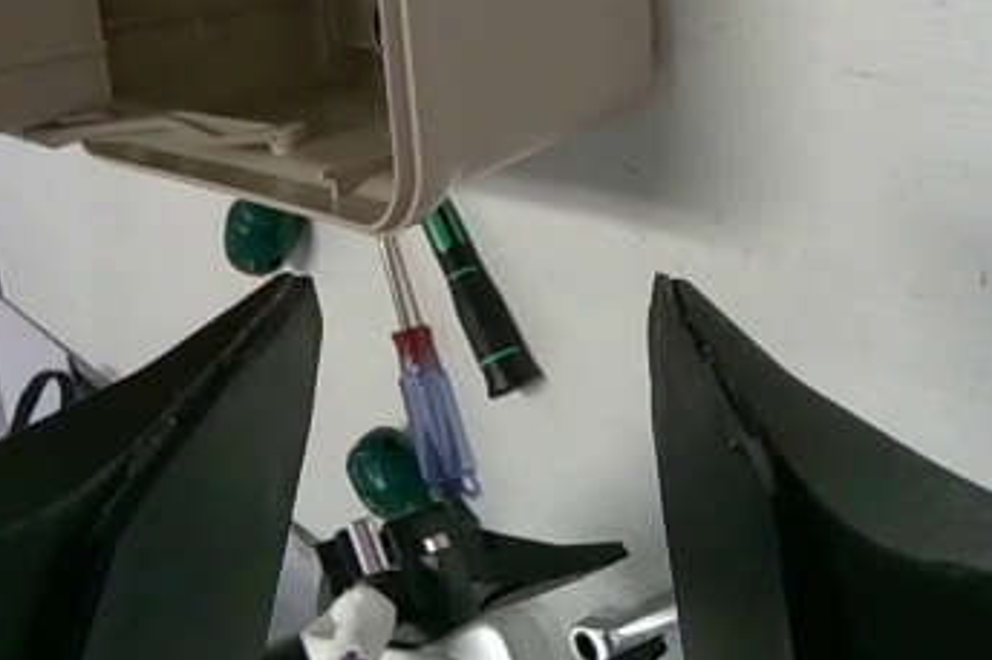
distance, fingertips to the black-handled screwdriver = 27.7 centimetres
